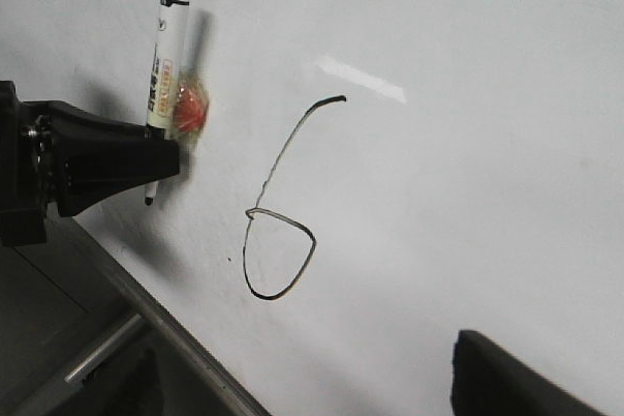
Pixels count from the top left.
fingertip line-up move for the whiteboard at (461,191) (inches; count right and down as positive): 3, -1
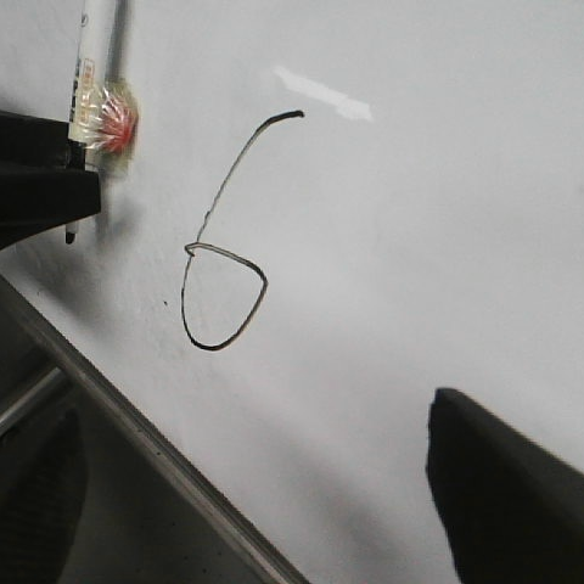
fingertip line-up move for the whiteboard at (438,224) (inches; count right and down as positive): 3, -1
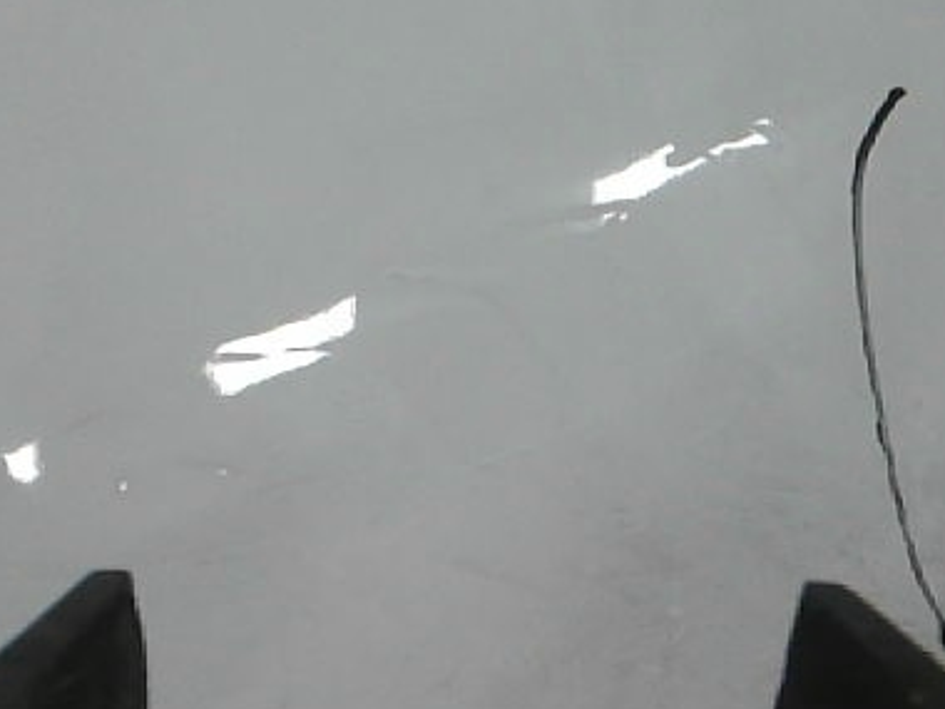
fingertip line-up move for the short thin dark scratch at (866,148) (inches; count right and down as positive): 3, -1
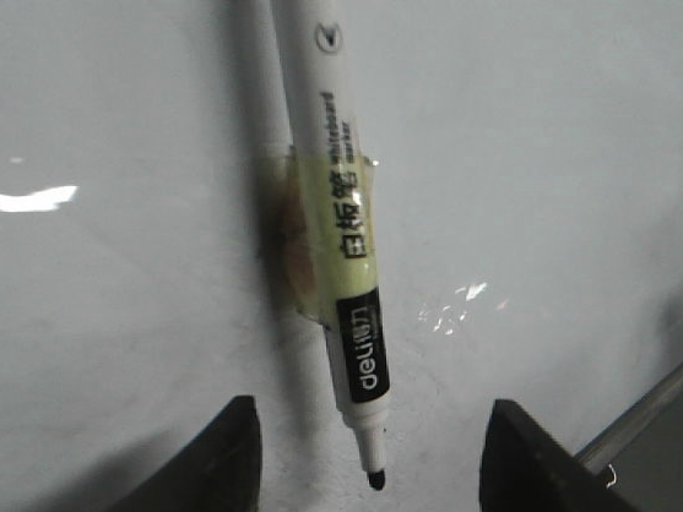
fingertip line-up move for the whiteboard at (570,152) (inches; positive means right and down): 3, -1
